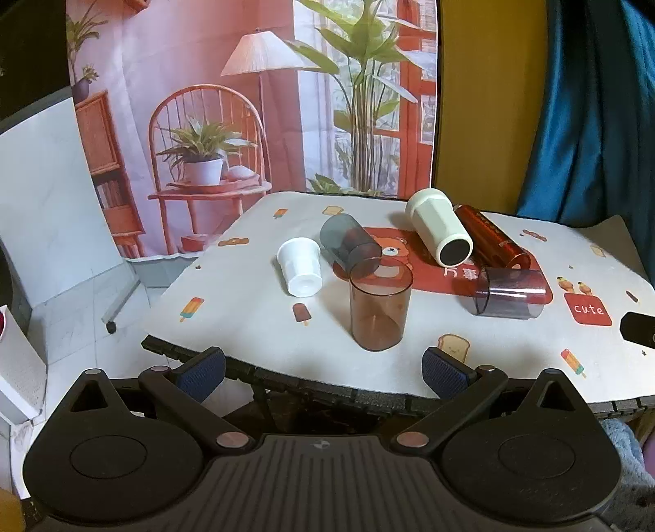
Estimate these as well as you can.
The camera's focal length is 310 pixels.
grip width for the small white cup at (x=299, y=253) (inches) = 2.1
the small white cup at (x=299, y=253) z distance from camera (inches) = 16.8
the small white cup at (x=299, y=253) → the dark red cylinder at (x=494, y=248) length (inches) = 12.3
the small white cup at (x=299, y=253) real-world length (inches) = 3.4
